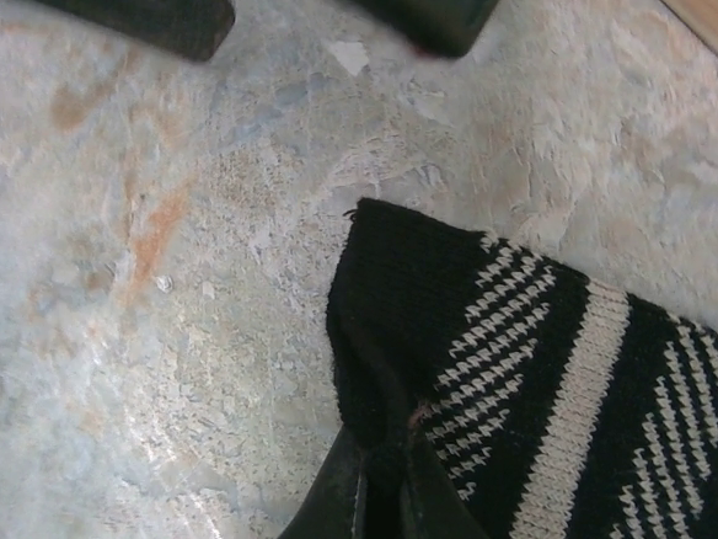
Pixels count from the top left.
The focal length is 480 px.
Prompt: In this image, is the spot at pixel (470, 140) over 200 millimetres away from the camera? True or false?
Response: false

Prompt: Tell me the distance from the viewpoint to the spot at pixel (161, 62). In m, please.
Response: approx. 0.126 metres

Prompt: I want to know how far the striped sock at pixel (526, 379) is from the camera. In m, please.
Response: approx. 0.094 metres

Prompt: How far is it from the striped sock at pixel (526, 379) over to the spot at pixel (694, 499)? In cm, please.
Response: approx. 3.8 centimetres

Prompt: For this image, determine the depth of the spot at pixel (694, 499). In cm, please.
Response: approx. 8.9 centimetres

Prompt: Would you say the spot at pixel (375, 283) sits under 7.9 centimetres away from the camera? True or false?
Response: false

